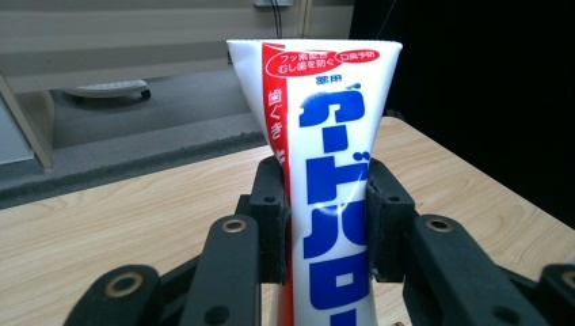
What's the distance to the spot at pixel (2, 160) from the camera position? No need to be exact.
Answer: About 1.05 metres
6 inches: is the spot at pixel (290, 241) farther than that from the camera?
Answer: No
